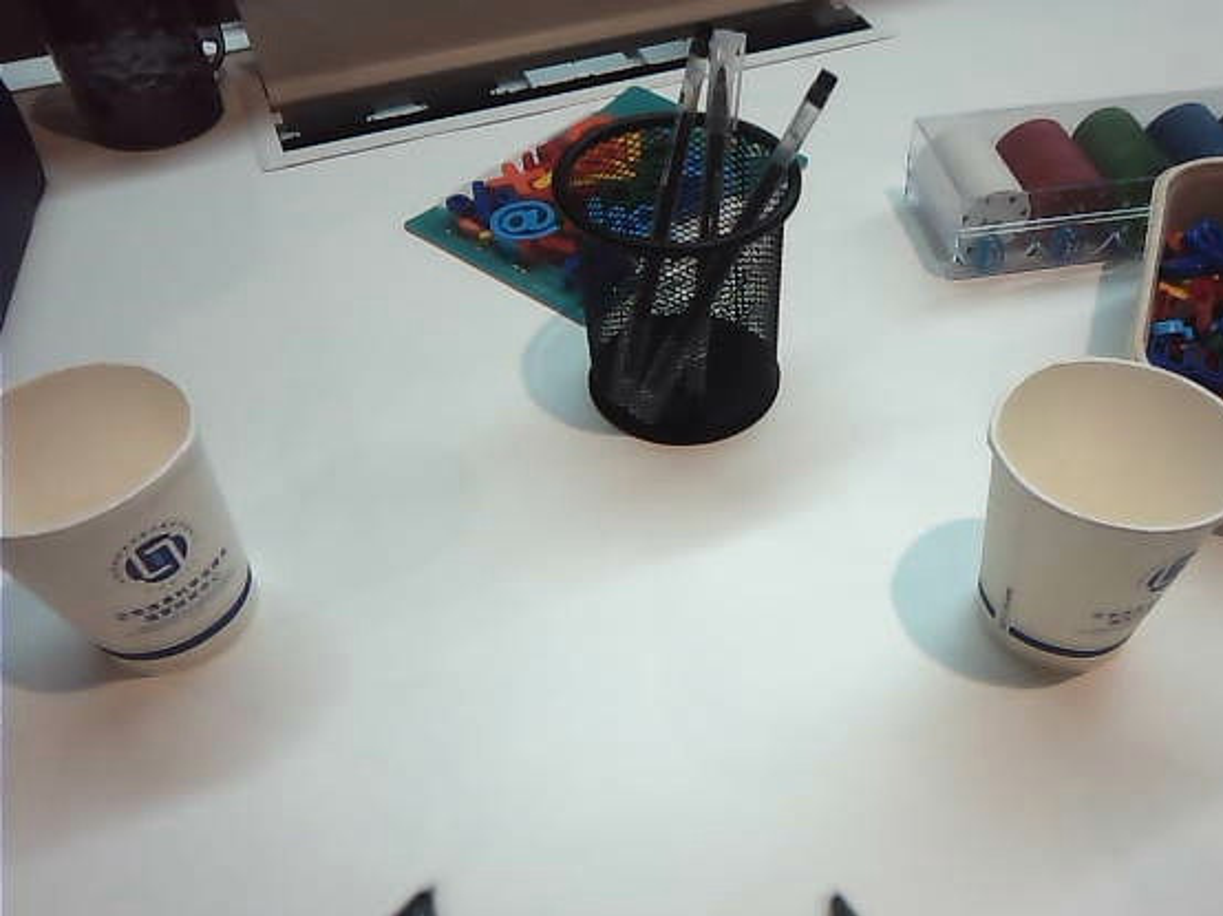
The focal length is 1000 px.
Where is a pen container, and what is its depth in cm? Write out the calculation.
Position in the image: (687, 281)
Edge pixels: (676, 166), (676, 442)
Apparent size = 442 − 166 = 276 px
Actual size ≈ 10.6 cm
Distance = focal length × actual size ÷ apparent size = 1000 × 10.6 ÷ 276 = 38.4 cm
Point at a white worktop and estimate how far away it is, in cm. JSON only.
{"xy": [663, 731], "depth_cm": 33.0}
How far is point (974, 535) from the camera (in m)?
0.382
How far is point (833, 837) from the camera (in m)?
0.306
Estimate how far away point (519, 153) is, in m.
0.560
